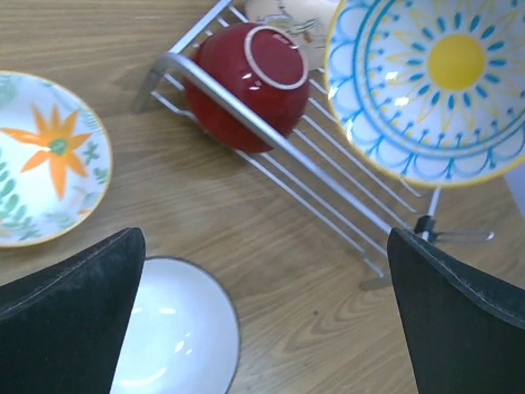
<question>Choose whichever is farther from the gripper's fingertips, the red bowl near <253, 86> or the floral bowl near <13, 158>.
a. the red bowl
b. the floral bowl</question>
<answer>b</answer>
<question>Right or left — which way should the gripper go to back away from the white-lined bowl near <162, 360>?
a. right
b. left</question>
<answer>a</answer>
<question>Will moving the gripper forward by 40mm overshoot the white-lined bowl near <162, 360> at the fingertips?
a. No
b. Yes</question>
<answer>b</answer>
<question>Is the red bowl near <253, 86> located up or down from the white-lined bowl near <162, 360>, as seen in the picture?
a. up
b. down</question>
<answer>a</answer>
